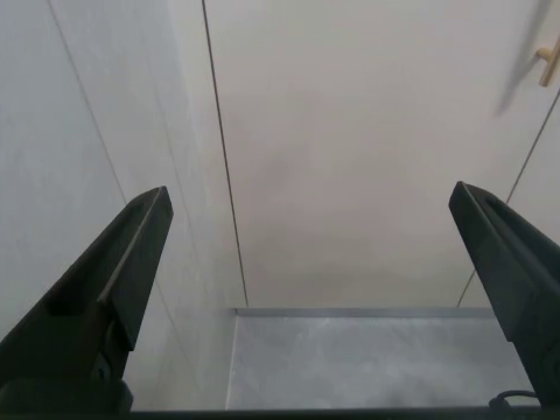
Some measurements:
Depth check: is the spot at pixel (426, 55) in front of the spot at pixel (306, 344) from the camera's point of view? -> Yes
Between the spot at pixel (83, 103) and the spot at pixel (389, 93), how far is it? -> 33.6 centimetres
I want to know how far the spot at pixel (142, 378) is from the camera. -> 35.7 centimetres
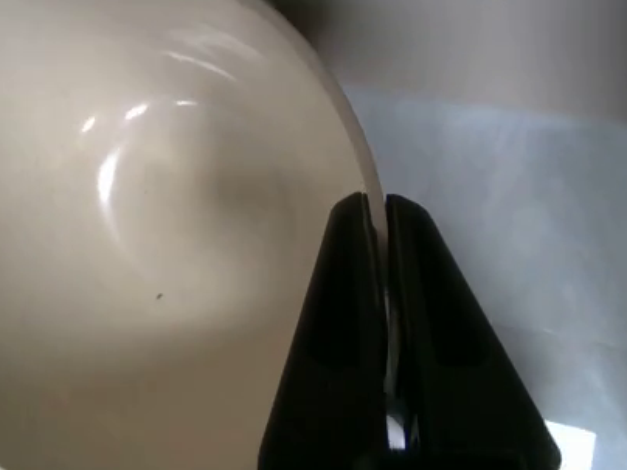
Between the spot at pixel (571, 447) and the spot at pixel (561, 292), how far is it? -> 19.8 centimetres
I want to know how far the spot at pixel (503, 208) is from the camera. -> 64.0 centimetres
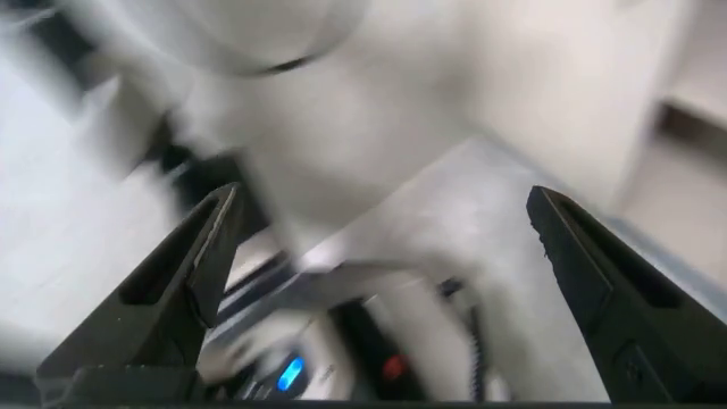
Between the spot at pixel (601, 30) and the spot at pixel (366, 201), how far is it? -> 67.0 centimetres
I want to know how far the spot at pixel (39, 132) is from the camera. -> 55.9 centimetres
